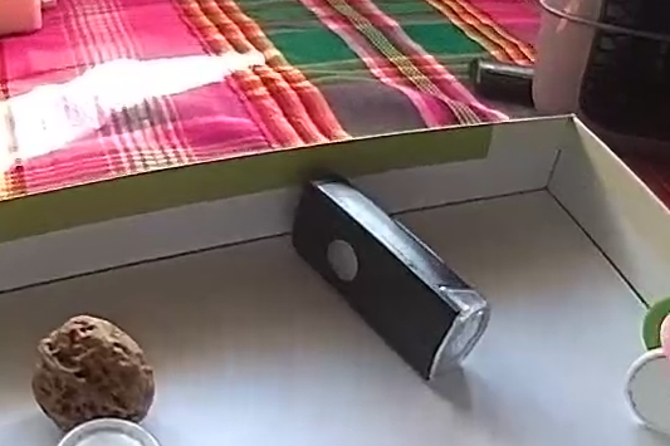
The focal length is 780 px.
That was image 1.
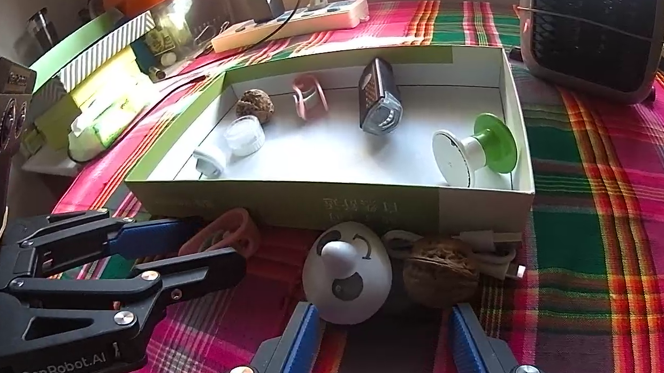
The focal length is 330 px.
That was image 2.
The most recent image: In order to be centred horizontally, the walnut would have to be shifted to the left.
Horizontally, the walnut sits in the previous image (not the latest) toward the left.
